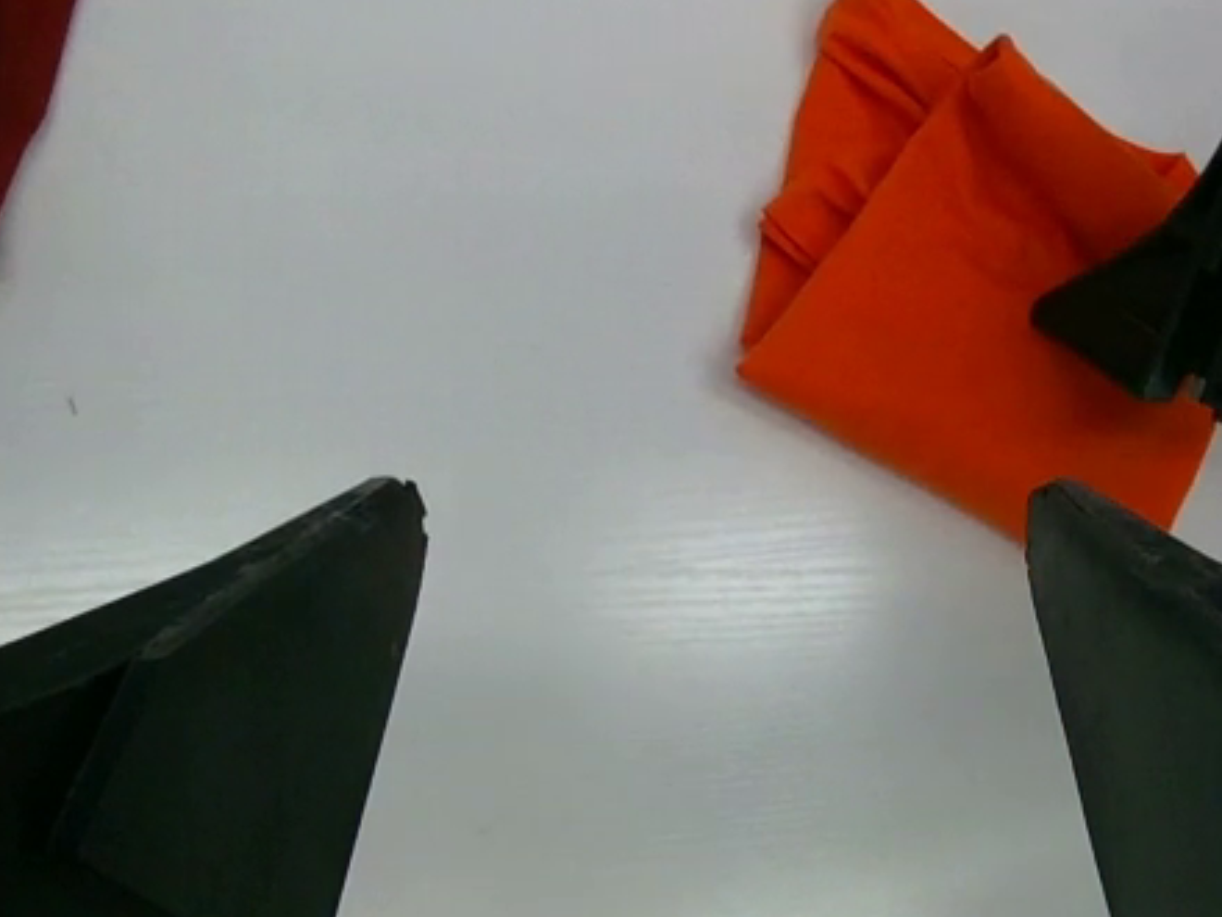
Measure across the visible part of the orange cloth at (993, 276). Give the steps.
Physical size ≈ 16.6 cm
Edges: (888, 463), (1085, 115)
Size in the image = √((1085 - 888)² + (463 - 115)²) = 400 px
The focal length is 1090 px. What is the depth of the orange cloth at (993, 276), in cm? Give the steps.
Distance = focal length × physical size / size in the image = 1090 × 16.6 / 400 = 45.2 cm
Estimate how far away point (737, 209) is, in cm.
46.6
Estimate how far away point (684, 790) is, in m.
0.400
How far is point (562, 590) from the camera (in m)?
0.403
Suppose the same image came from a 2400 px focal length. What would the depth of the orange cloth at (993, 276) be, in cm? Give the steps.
Distance = focal length × physical size / size in the image = 2400 × 16.6 / 400 = 99.6 cm
